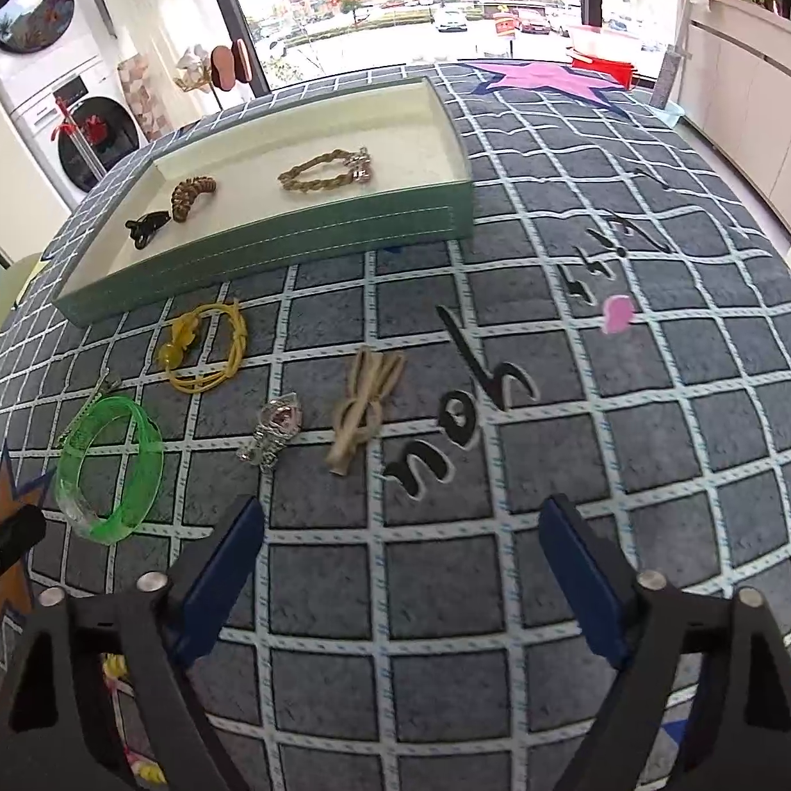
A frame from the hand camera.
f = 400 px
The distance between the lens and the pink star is 31.9 cm.
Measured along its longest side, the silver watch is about 3.3 cm.
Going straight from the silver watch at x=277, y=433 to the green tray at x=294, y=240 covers 10.1 cm.
